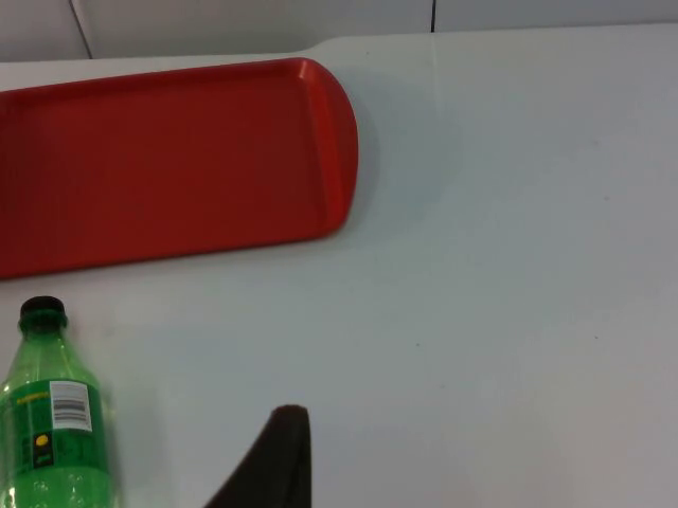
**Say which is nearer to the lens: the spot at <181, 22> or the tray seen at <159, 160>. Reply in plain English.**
The tray seen at <159, 160>, it seems.

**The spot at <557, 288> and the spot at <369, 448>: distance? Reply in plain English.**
Approximately 19.1 centimeters.

